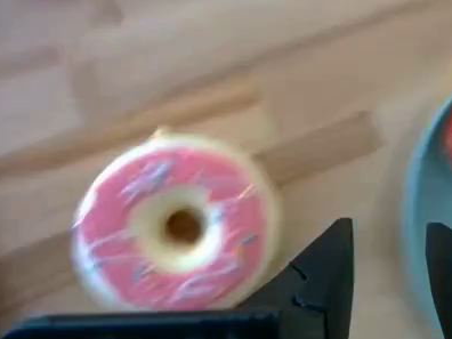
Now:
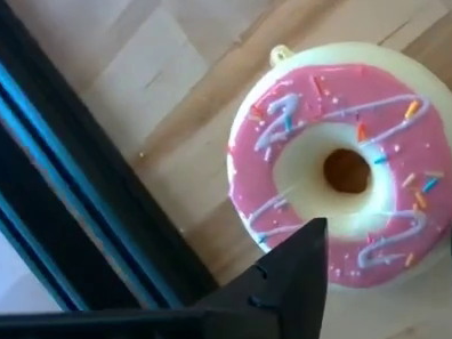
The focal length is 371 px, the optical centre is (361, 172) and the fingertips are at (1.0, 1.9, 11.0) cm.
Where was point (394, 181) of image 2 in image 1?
[224, 233]
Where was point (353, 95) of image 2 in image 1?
[212, 172]
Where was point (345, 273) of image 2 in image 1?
[167, 298]
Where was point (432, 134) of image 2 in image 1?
[255, 206]
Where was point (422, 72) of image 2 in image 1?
[261, 171]
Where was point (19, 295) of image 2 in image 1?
out of view
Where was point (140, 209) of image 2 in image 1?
out of view
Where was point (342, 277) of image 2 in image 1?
[163, 302]
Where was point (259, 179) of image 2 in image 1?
[115, 215]
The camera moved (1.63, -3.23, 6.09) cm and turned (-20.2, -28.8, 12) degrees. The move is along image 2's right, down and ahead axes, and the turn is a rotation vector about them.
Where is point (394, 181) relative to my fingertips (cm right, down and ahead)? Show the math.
Match in image 1: (224, 233)
Lens distortion: small
Without the rotation = (224, 233) rotated by (20.2, 28.8, -12) degrees = (418, 106)
Disparity in y = 106 - 181 = -75 px
Pixels from centre = 106 - 172 = -66 px
Depth = (focal length × move down - pixels from centre × move ahead) / disparity = (371 × (-3.23) - (-66) × 6.09) / (-75) = (-1198.33 - (-401.94)) / (-75) = -796.39 / (-75) = 10.6 cm
Right of the camera = (x - centre x) × depth / focal length = (394 - 361) × 10.6 / 371 = 0.9 cm
Down from the camera = (y - centre y) × depth / focal length = (181 - 172) × 10.6 / 371 = 0.3 cm
From the fingertips = (right, down, depth) - fingertips = (0.9, 0.3, 10.6) - (1.0, 1.9, 11.0) = (-0.1, -1.6, -0.4) cm
Between the fingers? maybe
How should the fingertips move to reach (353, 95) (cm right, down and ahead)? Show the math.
Match in image 1: (212, 172)
Lens distortion: small
Without the rotation = (212, 172) rotated by (20.2, 28.8, -12) degrees = (393, 50)
Disparity in y = 50 - 95 = -45 px
Pixels from centre = 50 - 172 = -122 px
Depth = (focal length × move down - pixels from centre × move ahead) / disparity = (371 × (-3.23) - (-122) × 6.09) / (-45) = (-1198.33 - (-742.98)) / (-45) = -455.35 / (-45) = 10.1 cm
Right of the camera = (x - centre x) × depth / focal length = (353 - 361) × 10.1 / 371 = -0.2 cm
Down from the camera = (y - centre y) × depth / focal length = (95 - 172) × 10.1 / 371 = -2.1 cm
From the fingertips = (right, down, depth) - fingertips = (-0.2, -2.1, 10.1) - (1.0, 1.9, 11.0) = (-1.2, -4.0, -0.9) cm
Between the fingers? no
